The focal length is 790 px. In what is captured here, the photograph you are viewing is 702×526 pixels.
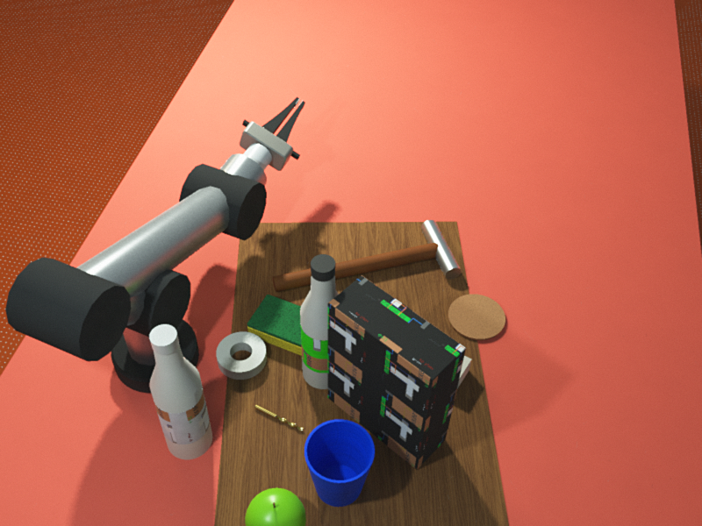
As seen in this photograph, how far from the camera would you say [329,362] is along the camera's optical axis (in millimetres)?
1028

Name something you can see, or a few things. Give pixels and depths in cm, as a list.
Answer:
- cup (339, 460): 101.8 cm
- bottle (317, 321): 99.7 cm
- coaster (476, 316): 119.2 cm

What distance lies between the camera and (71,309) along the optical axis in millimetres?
841

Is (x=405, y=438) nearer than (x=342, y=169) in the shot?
Yes

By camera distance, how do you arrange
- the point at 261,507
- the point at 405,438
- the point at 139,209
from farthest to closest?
the point at 139,209, the point at 405,438, the point at 261,507

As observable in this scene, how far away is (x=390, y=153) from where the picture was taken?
145.1 centimetres

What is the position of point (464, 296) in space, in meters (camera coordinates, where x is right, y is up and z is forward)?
(0.176, -0.052, 1.218)

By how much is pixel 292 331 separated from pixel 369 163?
0.424 metres

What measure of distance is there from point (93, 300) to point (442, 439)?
48.5 centimetres

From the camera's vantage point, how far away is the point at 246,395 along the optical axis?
3.591 ft

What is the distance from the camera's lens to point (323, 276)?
0.949 metres

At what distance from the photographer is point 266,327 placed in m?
1.140

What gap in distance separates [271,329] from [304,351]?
98 mm

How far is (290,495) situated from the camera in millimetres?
935

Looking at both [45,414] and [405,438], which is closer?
[405,438]

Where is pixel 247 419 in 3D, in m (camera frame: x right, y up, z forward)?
(-0.141, -0.213, 1.070)

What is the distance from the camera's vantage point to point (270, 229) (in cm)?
131.2

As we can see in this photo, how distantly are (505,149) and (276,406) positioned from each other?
68.3cm
